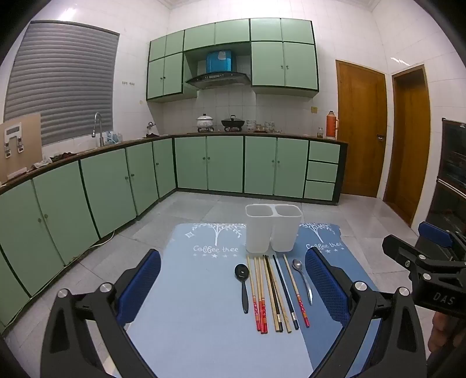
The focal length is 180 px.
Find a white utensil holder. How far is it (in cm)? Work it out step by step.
Position in the image: (279, 221)
Edge pixels: (246, 228), (298, 228)
Apparent size = 298 − 246 = 52 px
Physical size ≈ 14.1 cm
Depth = focal length × physical size ÷ apparent size = 180 × 14.1 ÷ 52 = 48.8 cm
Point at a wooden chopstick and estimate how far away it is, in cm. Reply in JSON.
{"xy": [256, 315], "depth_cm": 29.9}
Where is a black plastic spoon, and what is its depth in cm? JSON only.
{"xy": [241, 272], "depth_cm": 40.6}
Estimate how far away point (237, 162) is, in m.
2.074
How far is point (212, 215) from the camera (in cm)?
179.8
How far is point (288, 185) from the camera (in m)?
2.021
